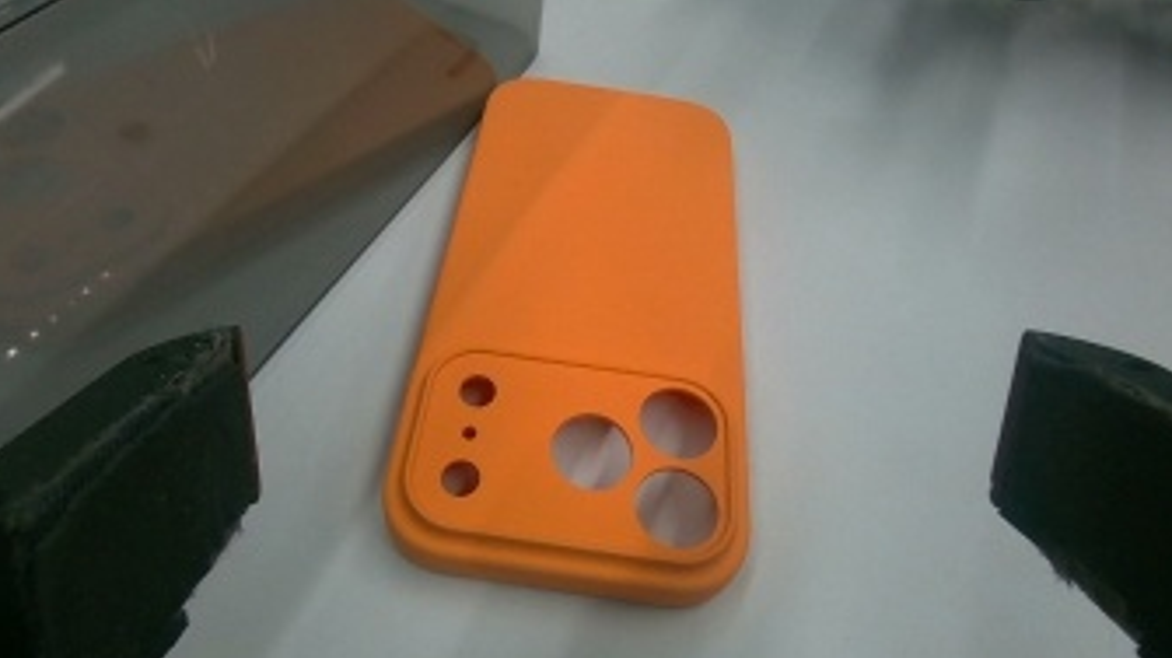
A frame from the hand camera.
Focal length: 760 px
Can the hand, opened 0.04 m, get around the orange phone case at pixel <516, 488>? No
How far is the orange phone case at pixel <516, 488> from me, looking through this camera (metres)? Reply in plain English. Along the camera's viewing axis, the orange phone case at pixel <516, 488> is 0.152 m out.
